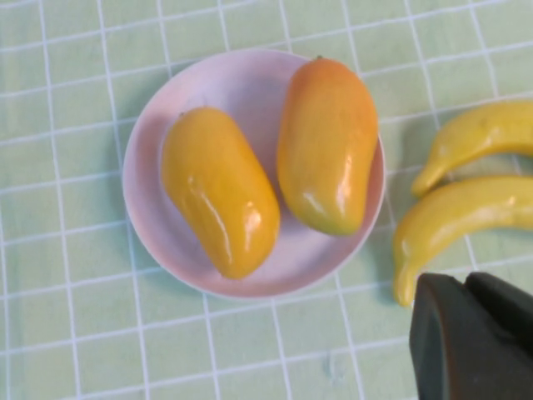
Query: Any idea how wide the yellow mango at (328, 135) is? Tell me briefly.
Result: Approximately 63 mm.
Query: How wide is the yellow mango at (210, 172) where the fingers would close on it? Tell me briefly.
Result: 63 mm, roughly.
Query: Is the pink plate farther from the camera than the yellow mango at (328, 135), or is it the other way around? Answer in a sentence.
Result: That's the pink plate.
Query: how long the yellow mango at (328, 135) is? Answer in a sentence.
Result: My estimate is 111 mm.
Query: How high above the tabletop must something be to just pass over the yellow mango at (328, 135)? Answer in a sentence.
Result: Its top is 63 mm up.
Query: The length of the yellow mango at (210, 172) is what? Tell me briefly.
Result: 111 mm or so.
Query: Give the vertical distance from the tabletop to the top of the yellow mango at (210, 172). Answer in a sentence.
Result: It reaches 58 mm.
